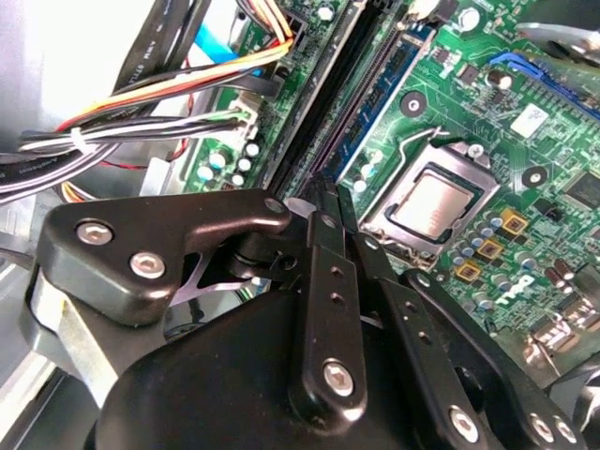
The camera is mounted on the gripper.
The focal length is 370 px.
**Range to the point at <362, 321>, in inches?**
3.7in

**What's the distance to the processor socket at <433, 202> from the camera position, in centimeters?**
18.9cm

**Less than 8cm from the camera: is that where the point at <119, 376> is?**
yep

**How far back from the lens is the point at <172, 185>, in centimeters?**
20.8cm

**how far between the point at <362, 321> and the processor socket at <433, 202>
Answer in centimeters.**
11.4cm

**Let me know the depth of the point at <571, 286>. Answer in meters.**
0.216m

